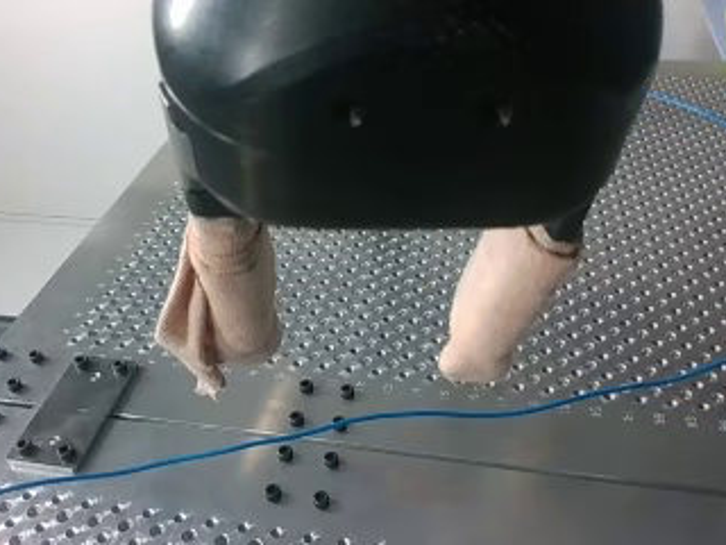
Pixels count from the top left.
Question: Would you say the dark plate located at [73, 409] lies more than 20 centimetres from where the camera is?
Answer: yes

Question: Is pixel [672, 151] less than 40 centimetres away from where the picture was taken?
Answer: no

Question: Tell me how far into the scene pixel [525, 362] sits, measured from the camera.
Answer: 50.7 centimetres

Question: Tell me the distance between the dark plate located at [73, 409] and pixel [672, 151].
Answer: 64.7 centimetres

